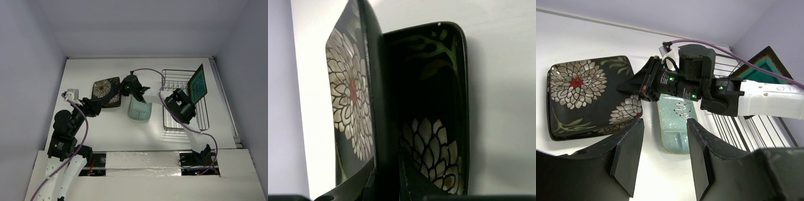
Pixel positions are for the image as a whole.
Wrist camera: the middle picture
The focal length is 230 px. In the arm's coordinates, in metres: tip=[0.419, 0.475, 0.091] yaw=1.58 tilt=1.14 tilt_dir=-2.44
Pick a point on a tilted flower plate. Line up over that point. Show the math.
Tilted flower plate: pixel (349, 96)
Spot straight below the gripper: (425, 149)
Error right in the picture ~ -0.068 m
Error up in the picture ~ 0.041 m
Picture right, in the arm's axes = (cos(yaw), sin(yaw)) = (cos(1.58), sin(1.58)) = (-0.009, 1.000)
Picture up, in the arm's axes = (-sin(yaw), cos(yaw)) = (-1.000, -0.009)
Move = error right * picture right + error up * picture up = -0.068 * (-0.009, 1.000) + 0.041 * (-1.000, -0.009) = (-0.040, -0.068) m
Target = tip + move = (0.419, 0.475) + (-0.040, -0.068) = (0.379, 0.407) m
Length of the move = sqrt((-0.040)**2 + (-0.068)**2) = 0.079 m
Already lined up (within 0.02 m)? 0.079 >= 0.02, so no
